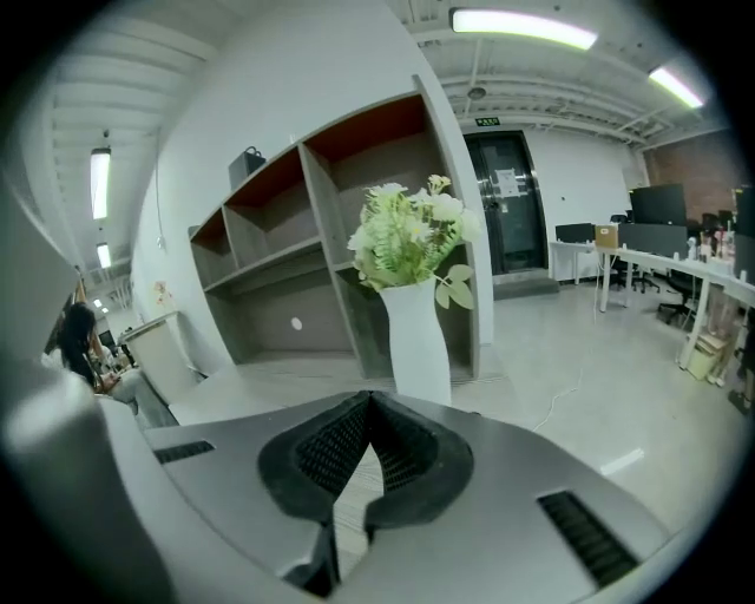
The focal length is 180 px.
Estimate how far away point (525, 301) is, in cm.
200.9
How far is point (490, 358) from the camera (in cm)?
37.0
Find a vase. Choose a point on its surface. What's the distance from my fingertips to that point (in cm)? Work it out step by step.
Where the fingertips would meet: at (363, 387), depth ≈ 10.7 cm
Vase: at (418, 345), depth ≈ 22.9 cm
Forward = object depth − fingertip depth = 22.9 − 10.7 = 12.2 cm
Right of the fingertips ≈ 6.4 cm
Down from the fingertips ≈ 0.1 cm
Total distance = √(forward² + right² + down²) = √(12.2² + 6.4² + 0.1²) = 13.8 cm
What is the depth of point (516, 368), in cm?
113.5
